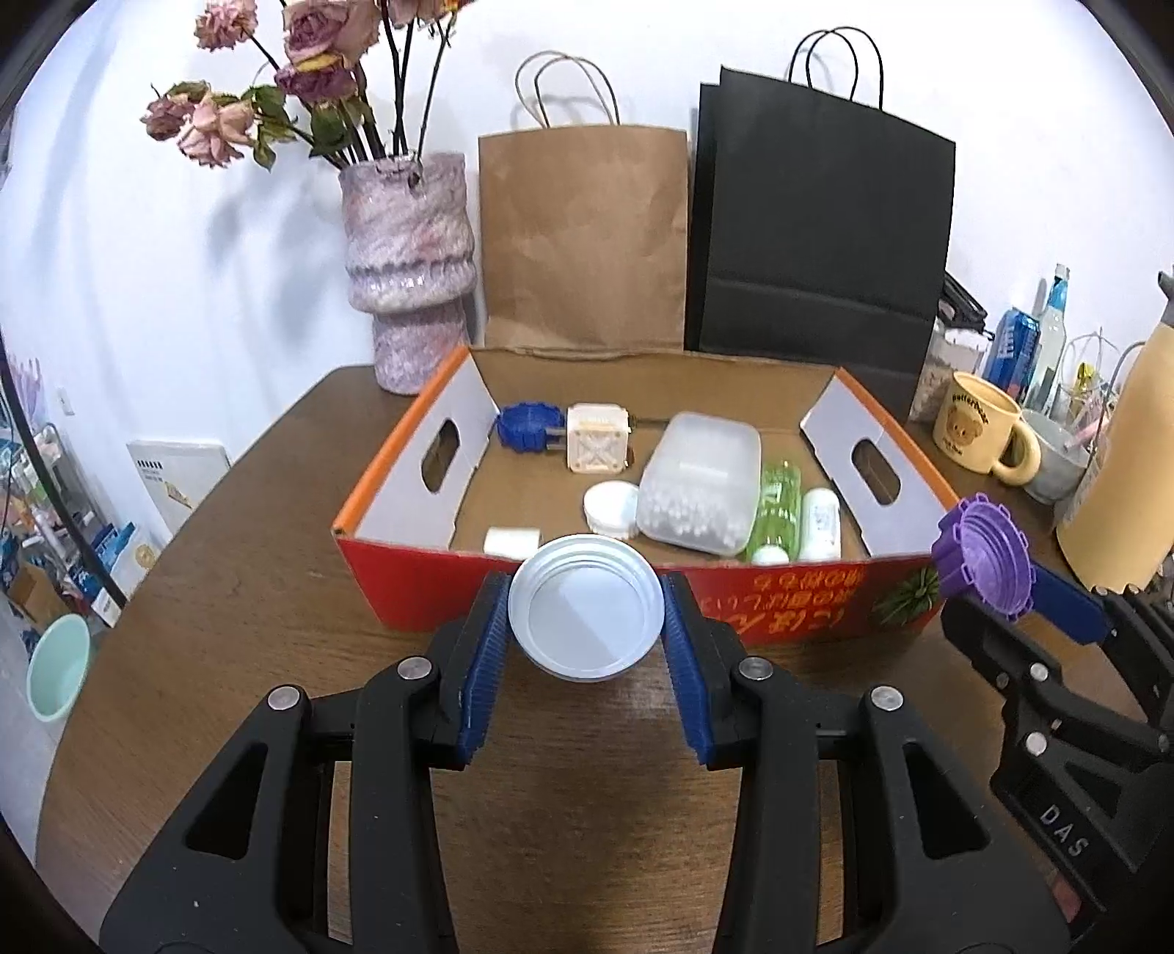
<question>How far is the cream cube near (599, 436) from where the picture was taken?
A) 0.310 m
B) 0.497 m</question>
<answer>A</answer>
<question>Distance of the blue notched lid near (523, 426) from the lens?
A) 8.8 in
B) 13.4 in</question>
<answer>B</answer>
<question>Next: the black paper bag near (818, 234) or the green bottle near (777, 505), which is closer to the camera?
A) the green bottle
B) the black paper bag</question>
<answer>A</answer>
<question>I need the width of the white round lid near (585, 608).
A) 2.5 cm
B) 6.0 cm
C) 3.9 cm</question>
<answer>C</answer>
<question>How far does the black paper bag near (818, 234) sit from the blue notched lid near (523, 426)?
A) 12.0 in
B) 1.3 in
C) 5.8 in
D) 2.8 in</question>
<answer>A</answer>
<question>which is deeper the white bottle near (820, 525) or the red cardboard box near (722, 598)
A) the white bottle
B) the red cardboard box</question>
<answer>A</answer>
